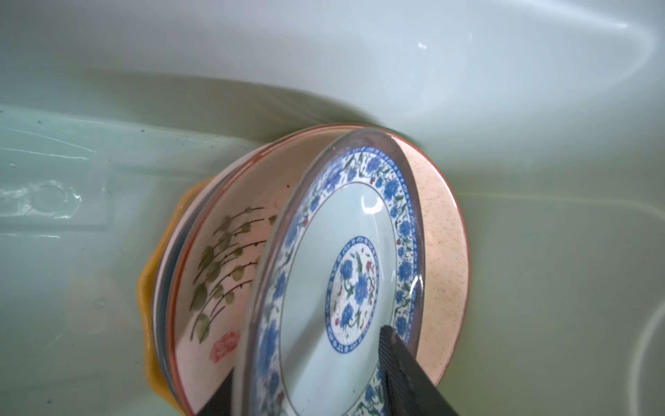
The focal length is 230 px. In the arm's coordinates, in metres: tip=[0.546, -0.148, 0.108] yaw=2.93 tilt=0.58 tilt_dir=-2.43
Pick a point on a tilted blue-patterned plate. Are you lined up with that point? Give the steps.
Tilted blue-patterned plate: at (342, 288)
Going straight down, the gripper lands at: (317, 326)
Error right in the image ~ 0.017 m
Error up in the image ~ 0.011 m
Image right, in the arm's axes = (cos(yaw), sin(yaw)) = (cos(2.93), sin(2.93)) = (-0.978, 0.210)
Image up, in the arm's axes = (-sin(yaw), cos(yaw)) = (-0.210, -0.978)
Move = error right * image right + error up * image up = 0.017 * (-0.978, 0.210) + 0.011 * (-0.210, -0.978) = (-0.019, -0.007) m
New position = tip + move = (0.546, -0.148) + (-0.019, -0.007) = (0.527, -0.155) m
Length of the move = sqrt((-0.019)**2 + (-0.007)**2) = 0.02025 m
Lined up (within 0.02 m)? 0.02025 >= 0.02, so no
